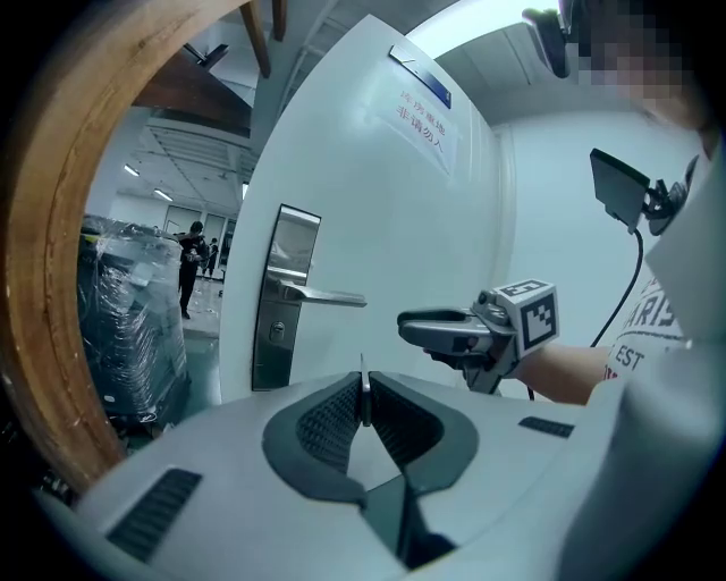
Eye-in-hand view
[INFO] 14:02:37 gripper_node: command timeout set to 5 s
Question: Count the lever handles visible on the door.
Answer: One lever handle

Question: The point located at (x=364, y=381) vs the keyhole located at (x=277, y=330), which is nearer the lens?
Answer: The point located at (x=364, y=381).

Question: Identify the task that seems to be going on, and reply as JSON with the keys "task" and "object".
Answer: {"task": "opening or closing a door", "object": "door"}

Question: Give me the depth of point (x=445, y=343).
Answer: 180 millimeters.

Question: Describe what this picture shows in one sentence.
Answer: A fisheye view from a gripper shows an open white door with a metal lever handle and a paper sign with red writing, a person on the right with another gripper device, and a room with plastic-wrapped goods beyond the doorway.

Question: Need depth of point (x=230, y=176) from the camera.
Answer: 2089 millimeters.

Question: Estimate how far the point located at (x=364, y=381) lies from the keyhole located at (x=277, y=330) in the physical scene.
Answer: 226 millimeters.

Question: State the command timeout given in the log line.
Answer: 5 s

